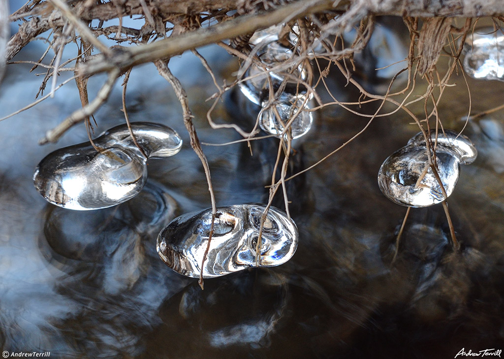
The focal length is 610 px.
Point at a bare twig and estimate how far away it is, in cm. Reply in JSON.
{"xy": [194, 146], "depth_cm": 21.3}
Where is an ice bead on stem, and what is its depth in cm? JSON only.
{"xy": [104, 166], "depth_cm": 27.8}
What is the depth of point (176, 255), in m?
0.262
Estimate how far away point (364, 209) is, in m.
0.312
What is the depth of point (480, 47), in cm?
33.8
